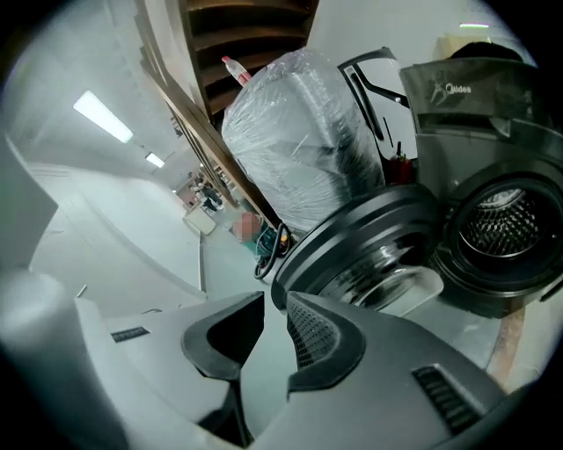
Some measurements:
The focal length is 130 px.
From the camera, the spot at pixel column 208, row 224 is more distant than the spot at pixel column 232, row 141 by 8.2 feet.
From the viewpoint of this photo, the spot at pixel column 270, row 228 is 4.1 feet away.
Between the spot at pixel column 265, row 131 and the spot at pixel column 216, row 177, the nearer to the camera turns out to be the spot at pixel column 265, row 131.
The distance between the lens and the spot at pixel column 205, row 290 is 5.0 feet.
